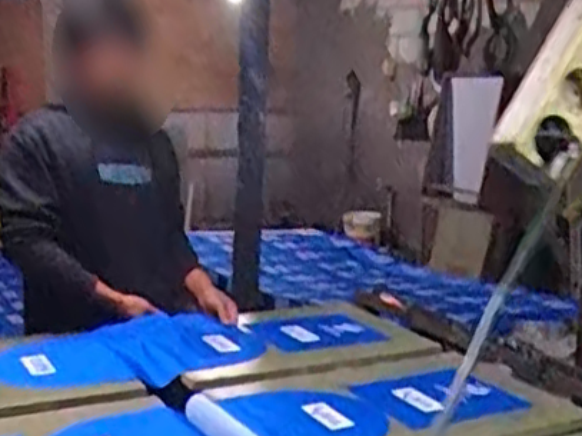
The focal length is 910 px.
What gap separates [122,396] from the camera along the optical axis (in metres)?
1.801

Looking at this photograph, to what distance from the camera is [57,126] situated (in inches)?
80.45

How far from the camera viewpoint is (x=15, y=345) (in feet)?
6.569

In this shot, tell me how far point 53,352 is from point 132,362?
0.183 meters

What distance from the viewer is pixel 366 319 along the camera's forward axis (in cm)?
223.8

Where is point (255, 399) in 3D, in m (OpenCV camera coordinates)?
(-0.070, 0.358, 1.796)

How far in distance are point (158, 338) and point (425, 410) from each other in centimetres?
67.3

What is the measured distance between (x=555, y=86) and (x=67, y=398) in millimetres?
1368

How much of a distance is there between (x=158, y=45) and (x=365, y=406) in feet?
4.275

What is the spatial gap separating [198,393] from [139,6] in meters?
0.987

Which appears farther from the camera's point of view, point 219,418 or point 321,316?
point 321,316

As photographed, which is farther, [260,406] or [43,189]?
[43,189]

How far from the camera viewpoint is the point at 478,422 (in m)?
1.676

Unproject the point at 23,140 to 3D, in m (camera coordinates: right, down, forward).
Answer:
(-0.620, -0.179, 2.143)

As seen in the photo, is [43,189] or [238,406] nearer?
[238,406]

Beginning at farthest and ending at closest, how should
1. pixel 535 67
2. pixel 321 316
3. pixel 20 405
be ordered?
pixel 321 316, pixel 20 405, pixel 535 67

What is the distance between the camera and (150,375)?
2130 mm

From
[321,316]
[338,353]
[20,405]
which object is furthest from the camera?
[321,316]

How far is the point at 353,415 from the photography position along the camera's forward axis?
5.831 feet

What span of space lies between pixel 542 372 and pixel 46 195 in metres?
1.330

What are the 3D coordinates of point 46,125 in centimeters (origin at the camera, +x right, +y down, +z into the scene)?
(-55.0, -20.9, 207.6)

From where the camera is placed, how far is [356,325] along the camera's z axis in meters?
2.233

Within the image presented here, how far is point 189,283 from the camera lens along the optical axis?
232.7cm
